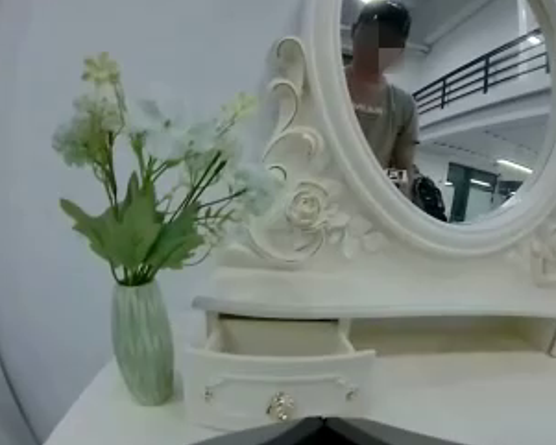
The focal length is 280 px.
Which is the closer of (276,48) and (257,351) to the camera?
(257,351)

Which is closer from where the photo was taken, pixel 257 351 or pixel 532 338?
pixel 257 351

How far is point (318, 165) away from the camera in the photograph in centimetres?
39.6

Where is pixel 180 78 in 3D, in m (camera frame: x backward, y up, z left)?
(-0.431, 0.229, 0.155)

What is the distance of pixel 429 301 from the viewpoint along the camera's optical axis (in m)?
0.322

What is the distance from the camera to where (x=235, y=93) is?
1.401 ft

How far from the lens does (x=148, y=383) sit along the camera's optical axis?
0.234 meters

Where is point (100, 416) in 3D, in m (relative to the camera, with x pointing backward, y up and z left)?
(-0.223, -0.184, 0.191)

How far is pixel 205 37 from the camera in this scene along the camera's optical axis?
0.422m

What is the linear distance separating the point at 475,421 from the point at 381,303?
0.594 ft

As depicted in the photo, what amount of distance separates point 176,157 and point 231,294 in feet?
0.597

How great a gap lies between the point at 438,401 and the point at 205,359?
26.9 centimetres

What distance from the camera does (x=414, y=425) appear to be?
21.5 cm

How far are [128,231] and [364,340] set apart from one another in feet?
1.139

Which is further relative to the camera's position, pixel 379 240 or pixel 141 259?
pixel 379 240

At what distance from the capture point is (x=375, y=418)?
0.759 ft

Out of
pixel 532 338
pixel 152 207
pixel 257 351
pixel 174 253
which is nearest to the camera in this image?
pixel 152 207

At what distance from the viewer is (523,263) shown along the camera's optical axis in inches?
16.05

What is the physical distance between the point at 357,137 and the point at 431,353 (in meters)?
0.340

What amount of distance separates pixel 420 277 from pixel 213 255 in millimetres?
335

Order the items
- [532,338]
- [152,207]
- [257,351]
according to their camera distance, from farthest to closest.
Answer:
1. [532,338]
2. [257,351]
3. [152,207]

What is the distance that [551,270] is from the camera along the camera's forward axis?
40.1 cm

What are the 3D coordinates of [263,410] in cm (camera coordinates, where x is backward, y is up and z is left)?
(-21.4, -16.6, 1.8)
